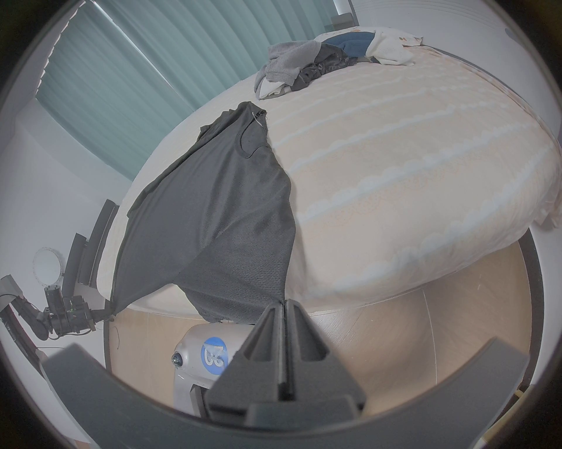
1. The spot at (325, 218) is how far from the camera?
5.5 inches
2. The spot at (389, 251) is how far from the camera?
4.3 inches
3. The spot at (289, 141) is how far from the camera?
8.6 inches
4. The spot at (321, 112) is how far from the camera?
8.7 inches
